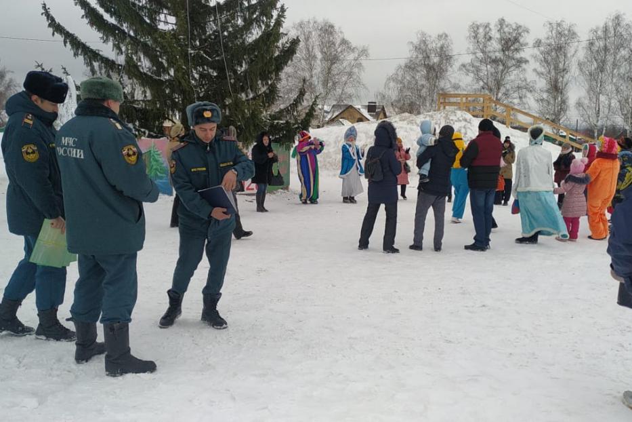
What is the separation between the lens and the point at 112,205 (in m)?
3.15

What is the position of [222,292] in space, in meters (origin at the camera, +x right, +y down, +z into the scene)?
(-0.98, 0.85, 5.33)

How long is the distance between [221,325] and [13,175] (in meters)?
1.88

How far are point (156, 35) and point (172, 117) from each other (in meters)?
2.16

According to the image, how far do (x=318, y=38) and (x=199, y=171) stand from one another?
3753 centimetres

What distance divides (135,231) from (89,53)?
10.7 metres

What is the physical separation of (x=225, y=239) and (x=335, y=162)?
68.3 ft

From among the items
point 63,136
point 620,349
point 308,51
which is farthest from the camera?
point 308,51

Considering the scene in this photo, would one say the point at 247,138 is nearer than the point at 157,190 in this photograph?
No

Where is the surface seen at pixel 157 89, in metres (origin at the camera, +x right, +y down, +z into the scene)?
(-3.68, -2.82, 11.85)

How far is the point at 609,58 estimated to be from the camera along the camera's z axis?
109 feet

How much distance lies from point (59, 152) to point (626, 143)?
25.5ft

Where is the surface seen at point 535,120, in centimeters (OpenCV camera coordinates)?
(1322, -545, 3072)

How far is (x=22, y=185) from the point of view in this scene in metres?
3.47

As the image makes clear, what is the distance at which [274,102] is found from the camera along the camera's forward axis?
44.3 feet

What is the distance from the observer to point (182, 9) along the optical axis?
1159 centimetres

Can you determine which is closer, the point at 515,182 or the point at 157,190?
the point at 157,190

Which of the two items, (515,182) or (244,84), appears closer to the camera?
(515,182)

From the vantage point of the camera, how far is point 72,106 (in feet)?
43.1

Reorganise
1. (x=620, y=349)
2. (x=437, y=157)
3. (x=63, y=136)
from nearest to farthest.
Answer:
1. (x=63, y=136)
2. (x=620, y=349)
3. (x=437, y=157)

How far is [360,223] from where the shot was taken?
1012 cm

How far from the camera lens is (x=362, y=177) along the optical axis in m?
22.2

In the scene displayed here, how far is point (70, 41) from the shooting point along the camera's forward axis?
39.9ft
